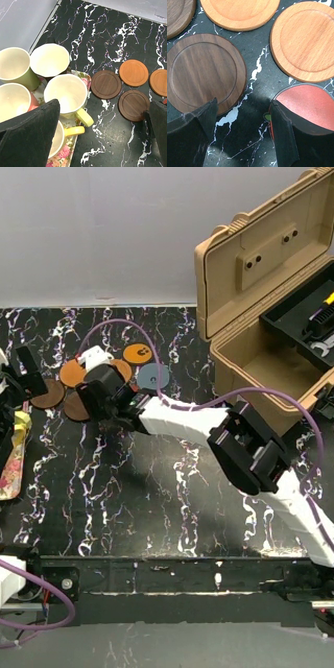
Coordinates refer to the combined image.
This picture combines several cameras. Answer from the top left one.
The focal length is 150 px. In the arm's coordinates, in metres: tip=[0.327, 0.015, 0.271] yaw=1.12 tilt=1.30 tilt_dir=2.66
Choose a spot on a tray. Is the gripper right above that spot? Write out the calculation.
Tray: pixel (66, 154)
Where the gripper would land: (93, 133)
Gap right in the picture: about -0.063 m
Gap up in the picture: about -0.052 m
Picture right, in the arm's axes = (cos(yaw), sin(yaw)) = (cos(1.12), sin(1.12)) = (0.436, 0.900)
Picture up, in the arm's axes = (-sin(yaw), cos(yaw)) = (-0.900, 0.436)
Move = gap right * picture right + gap up * picture up = -0.063 * (0.436, 0.900) + (-0.052) * (-0.900, 0.436) = (0.019, -0.079) m
Goal = tip + move = (0.327, 0.015) + (0.019, -0.079) = (0.346, -0.064) m
Distance to move = sqrt(0.019^2 + (-0.079)^2) = 0.081 m
Lined up (within 0.02 m)? 0.081 >= 0.02, so no
